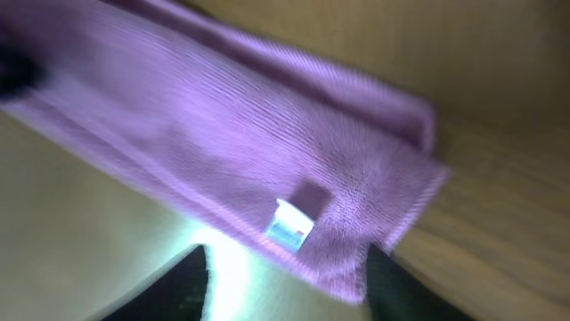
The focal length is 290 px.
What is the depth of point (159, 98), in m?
0.187
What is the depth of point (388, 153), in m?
0.163
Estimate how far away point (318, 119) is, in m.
0.170
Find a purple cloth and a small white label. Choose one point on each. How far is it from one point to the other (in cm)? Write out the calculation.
Purple cloth: at (223, 119), depth ~ 17.9 cm
Small white label: at (289, 227), depth ~ 17.8 cm
Gap across the image ~ 7.8 cm
Depth gap = 17.9 - 17.8 = 0.1 cm
Total distance = sqrt(gap across the image**2 + depth gap**2) = sqrt(7.8**2 + 0.1**2) = 7.8 cm
